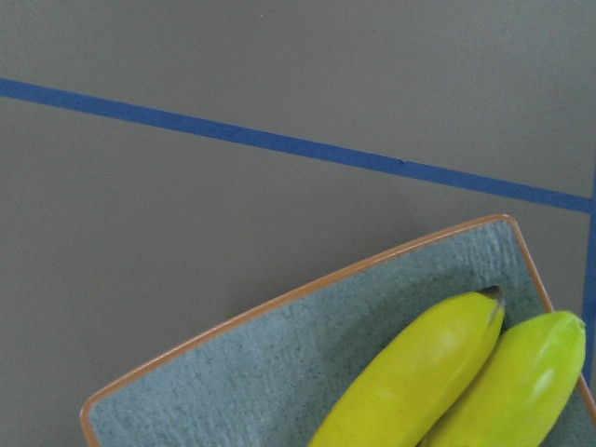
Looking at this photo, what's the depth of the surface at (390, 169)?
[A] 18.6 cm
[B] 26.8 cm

[B]

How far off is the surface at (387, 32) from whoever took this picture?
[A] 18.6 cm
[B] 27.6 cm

[B]

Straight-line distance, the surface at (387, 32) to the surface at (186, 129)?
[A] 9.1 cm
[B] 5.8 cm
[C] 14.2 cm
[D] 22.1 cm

[C]

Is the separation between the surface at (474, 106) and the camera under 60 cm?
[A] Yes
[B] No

[A]

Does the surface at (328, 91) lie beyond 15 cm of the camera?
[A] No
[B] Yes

[B]

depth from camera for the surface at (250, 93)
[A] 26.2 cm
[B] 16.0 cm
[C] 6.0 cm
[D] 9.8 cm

[A]

